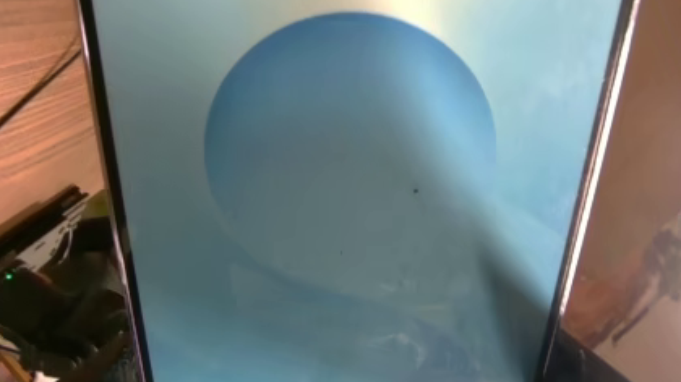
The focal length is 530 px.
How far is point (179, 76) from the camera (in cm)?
7.4
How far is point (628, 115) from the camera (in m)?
0.842
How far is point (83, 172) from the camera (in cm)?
61.1
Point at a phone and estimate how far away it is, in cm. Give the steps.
Pixel: (357, 39)
Edges: (106, 169), (595, 169)
Size in pixels = 595 - 106 = 489 px
True size: about 7.4 cm
Depth = focal length * true size / size in pixels = 530 * 7.4 / 489 = 8.0 cm
